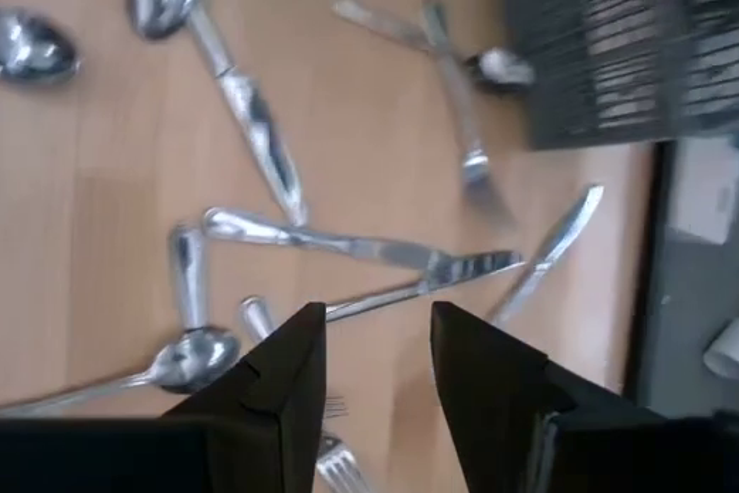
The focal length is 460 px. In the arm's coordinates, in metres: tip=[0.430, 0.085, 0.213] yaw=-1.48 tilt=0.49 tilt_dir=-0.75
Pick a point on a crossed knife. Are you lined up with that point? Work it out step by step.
Crossed knife: pixel (416, 282)
Where the gripper would land: (233, 266)
Gap right in the image ≈ 0.147 m
Gap up in the image ≈ -0.017 m
Image right, in the arm's axes = (cos(yaw), sin(yaw)) = (cos(-1.48), sin(-1.48)) = (0.091, -0.996)
Image up, in the arm's axes = (-sin(yaw), cos(yaw)) = (0.996, 0.091)
Move = gap right × image right + gap up × image up = 0.147 × (0.091, -0.996) + (-0.017) × (0.996, 0.091) = (-0.004, -0.148) m
Target = tip + move = (0.430, 0.085) + (-0.004, -0.148) = (0.426, -0.063) m
Distance to move = √((-0.004)² + (-0.148)²) = 0.148 m
Lined up (within 0.02 m)? 0.148 ≥ 0.02, so no
